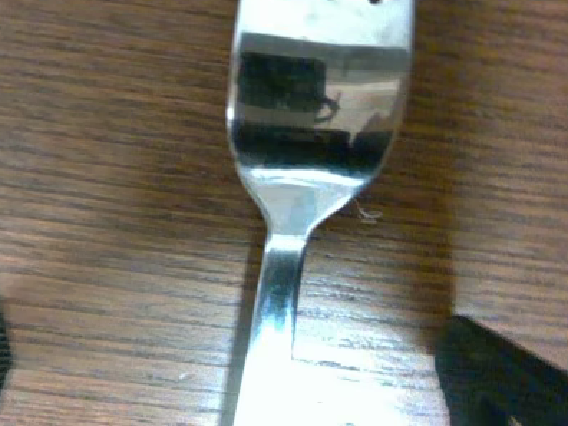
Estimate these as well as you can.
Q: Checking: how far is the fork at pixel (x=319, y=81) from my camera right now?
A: 68 mm
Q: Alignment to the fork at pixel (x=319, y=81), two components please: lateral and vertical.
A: Right 15 mm, up 54 mm
